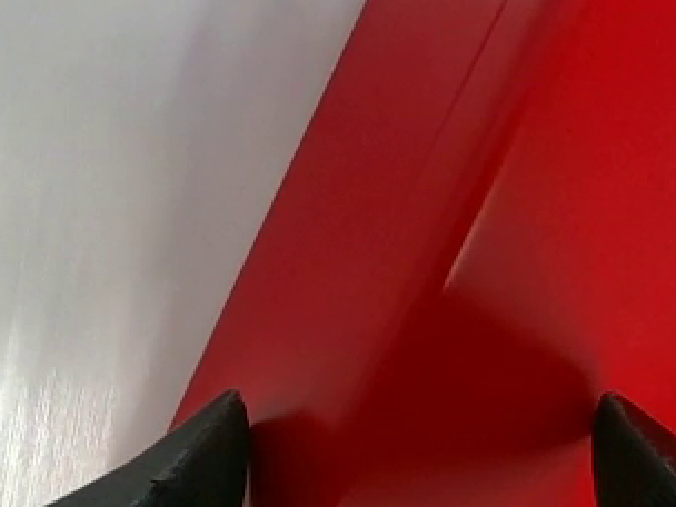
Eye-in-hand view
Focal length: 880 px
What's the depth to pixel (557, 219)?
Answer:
128mm
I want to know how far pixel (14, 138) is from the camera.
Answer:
160mm
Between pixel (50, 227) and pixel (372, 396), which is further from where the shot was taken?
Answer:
pixel (50, 227)
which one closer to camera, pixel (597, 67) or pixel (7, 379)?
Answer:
pixel (597, 67)
